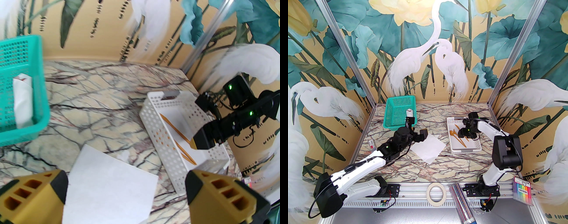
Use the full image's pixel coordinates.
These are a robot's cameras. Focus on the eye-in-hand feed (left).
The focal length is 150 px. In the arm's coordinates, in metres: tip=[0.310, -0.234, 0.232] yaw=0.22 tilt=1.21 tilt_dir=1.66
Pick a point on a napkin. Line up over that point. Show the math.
Napkin: pixel (109, 185)
Spot straight below the gripper: (85, 197)
Error right in the picture ≈ 0.051 m
Error up in the picture ≈ 0.034 m
Picture right, in the arm's axes = (cos(yaw), sin(yaw)) = (cos(0.22), sin(0.22)) = (0.976, 0.218)
Picture up, in the arm's axes = (-sin(yaw), cos(yaw)) = (-0.218, 0.976)
Move = error right * picture right + error up * picture up = 0.051 * (0.976, 0.218) + 0.034 * (-0.218, 0.976) = (0.042, 0.044) m
Goal = tip + move = (0.310, -0.234) + (0.042, 0.044) = (0.352, -0.190) m
Distance to move = sqrt(0.042^2 + 0.044^2) = 0.061 m
Already lined up (within 0.02 m)? 0.061 >= 0.02, so no
